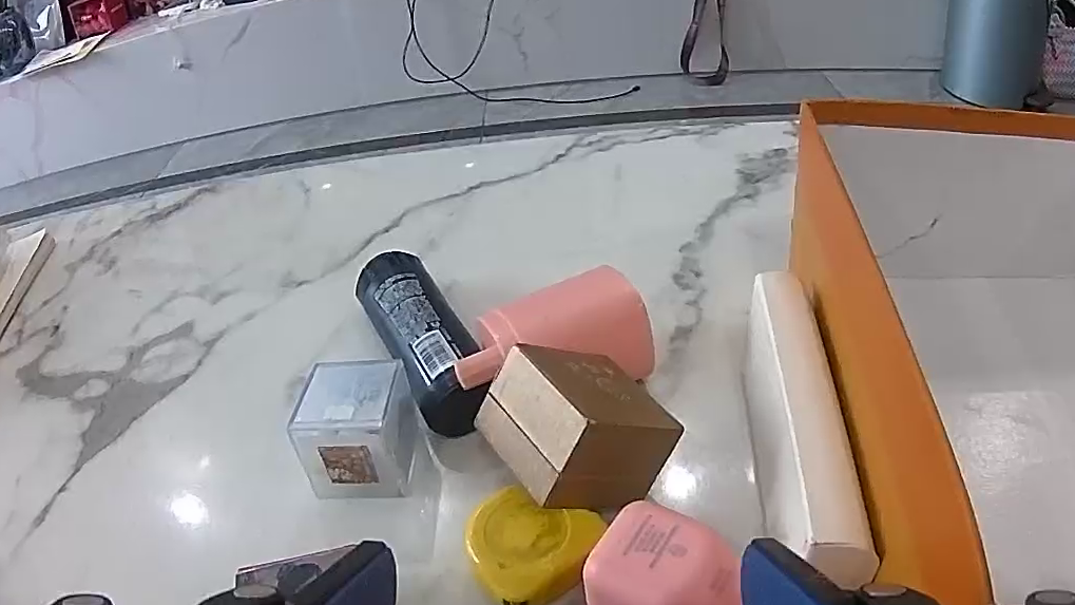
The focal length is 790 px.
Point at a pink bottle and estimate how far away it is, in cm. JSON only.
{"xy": [665, 577], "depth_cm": 26.2}
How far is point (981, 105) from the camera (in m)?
1.520
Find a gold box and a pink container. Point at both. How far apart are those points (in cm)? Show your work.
Gold box: at (580, 429), depth ≈ 28.7 cm
Pink container: at (575, 318), depth ≈ 35.6 cm
Difference across the image ≈ 4.4 cm
Depth difference = 35.6 − 28.7 = 6.9 cm
Total distance = √(difference across the image² + depth difference²) = √(4.4² + 6.9²) = 8.2 cm
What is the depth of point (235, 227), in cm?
56.0
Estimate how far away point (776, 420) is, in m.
0.308
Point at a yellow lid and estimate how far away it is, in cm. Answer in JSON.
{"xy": [528, 540], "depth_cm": 30.5}
